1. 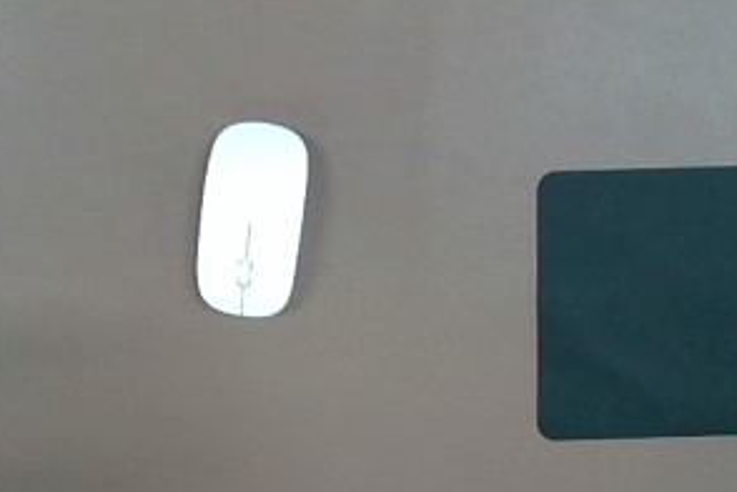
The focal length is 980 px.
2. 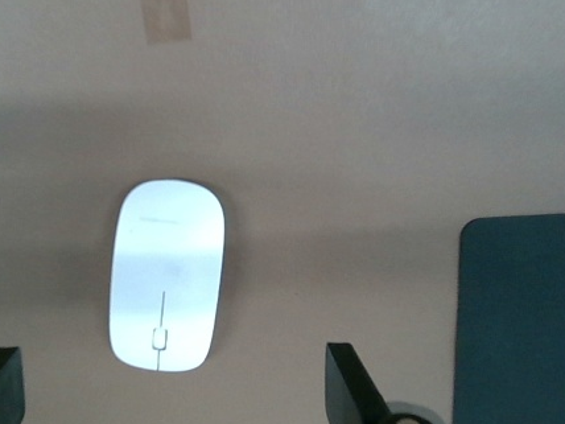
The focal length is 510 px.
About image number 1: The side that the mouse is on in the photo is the left.
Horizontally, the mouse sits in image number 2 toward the left.
